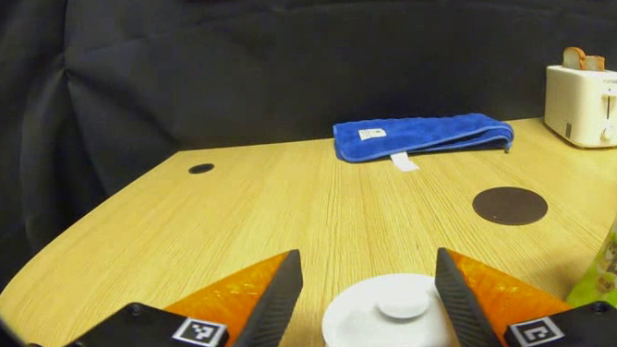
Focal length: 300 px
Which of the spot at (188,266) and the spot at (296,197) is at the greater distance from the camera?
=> The spot at (296,197)
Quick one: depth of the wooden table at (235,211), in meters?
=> 0.409 meters
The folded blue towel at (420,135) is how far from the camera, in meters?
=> 0.501 meters
